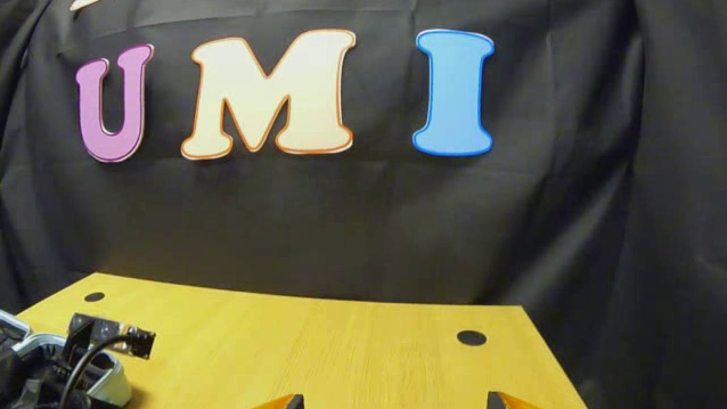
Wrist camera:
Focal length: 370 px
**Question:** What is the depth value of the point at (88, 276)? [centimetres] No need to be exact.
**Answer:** 85 cm

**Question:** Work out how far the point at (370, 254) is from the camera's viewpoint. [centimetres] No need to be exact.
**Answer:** 81 cm

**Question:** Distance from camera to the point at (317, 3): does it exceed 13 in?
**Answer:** yep

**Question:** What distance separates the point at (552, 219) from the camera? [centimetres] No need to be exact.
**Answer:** 78 cm

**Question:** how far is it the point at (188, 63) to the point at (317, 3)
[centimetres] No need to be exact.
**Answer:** 34 cm

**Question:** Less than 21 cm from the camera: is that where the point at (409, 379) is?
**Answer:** nope

